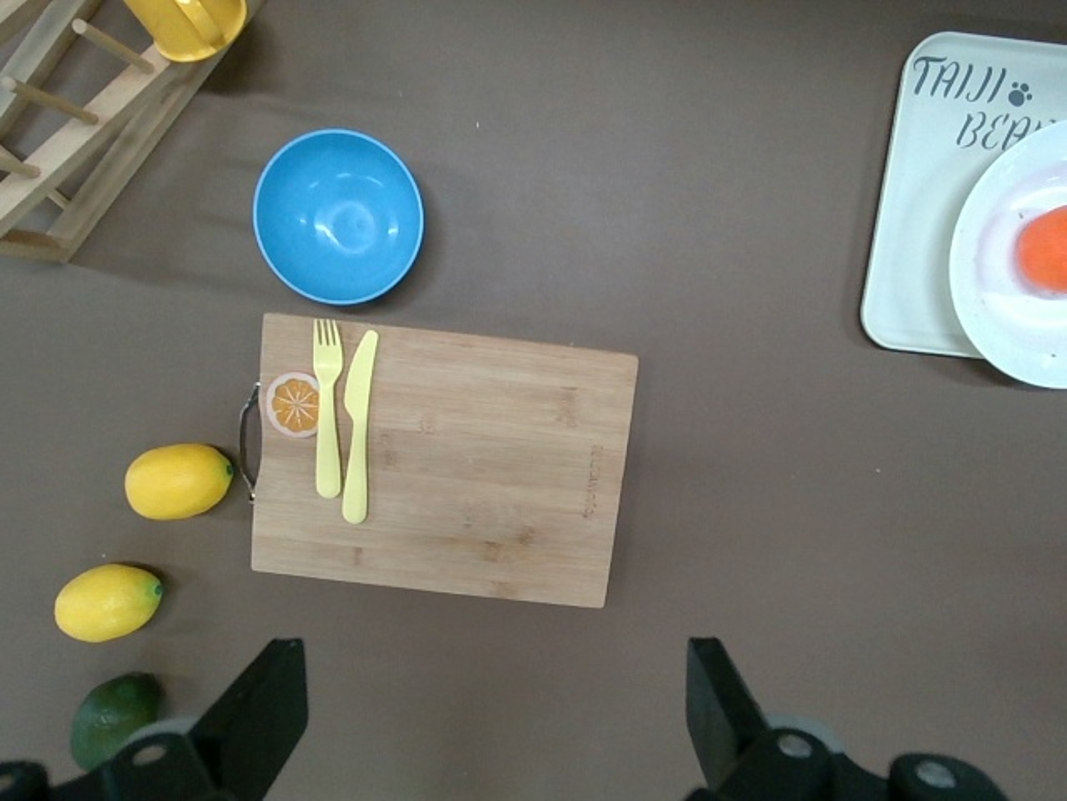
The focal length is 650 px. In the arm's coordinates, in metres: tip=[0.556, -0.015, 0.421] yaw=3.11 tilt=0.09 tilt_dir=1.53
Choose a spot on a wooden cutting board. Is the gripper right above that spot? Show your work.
Wooden cutting board: at (497, 438)
Where the gripper would land: (527, 393)
Offset right in the image ~ -0.028 m
Offset up in the image ~ -0.039 m
Image right, in the arm's axes = (cos(yaw), sin(yaw)) = (cos(3.11), sin(3.11)) = (-1.000, 0.032)
Image up, in the arm's axes = (-sin(yaw), cos(yaw)) = (-0.032, -1.000)
Move = offset right * image right + offset up * image up = -0.028 * (-1.000, 0.032) + (-0.039) * (-0.032, -1.000) = (0.029, 0.038) m
New position = tip + move = (0.556, -0.015) + (0.029, 0.038) = (0.585, 0.023) m
Length of the move = sqrt(0.029**2 + 0.038**2) = 0.048 m
Lined up (within 0.02 m)? 0.048 >= 0.02, so no
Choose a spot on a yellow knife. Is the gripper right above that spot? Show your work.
Yellow knife: at (357, 391)
Where the gripper would land: (527, 393)
Offset right in the image ~ -0.148 m
Offset up in the image ~ 0.005 m
Image right, in the arm's axes = (cos(yaw), sin(yaw)) = (cos(3.11), sin(3.11)) = (-1.000, 0.032)
Image up, in the arm's axes = (-sin(yaw), cos(yaw)) = (-0.032, -1.000)
Move = offset right * image right + offset up * image up = -0.148 * (-1.000, 0.032) + 0.005 * (-0.032, -1.000) = (0.148, -0.010) m
New position = tip + move = (0.556, -0.015) + (0.148, -0.010) = (0.704, -0.025) m
Length of the move = sqrt(0.148**2 + (-0.010)**2) = 0.148 m
Lined up (within 0.02 m)? 0.148 >= 0.02, so no
